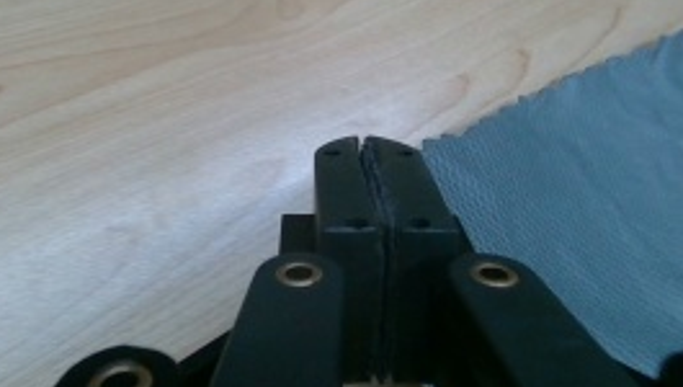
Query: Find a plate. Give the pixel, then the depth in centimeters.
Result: No plate in view, so I can't say.
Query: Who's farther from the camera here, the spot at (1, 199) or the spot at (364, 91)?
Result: The spot at (364, 91)
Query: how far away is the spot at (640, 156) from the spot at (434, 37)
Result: 9.1 centimeters
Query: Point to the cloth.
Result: (666, 192)
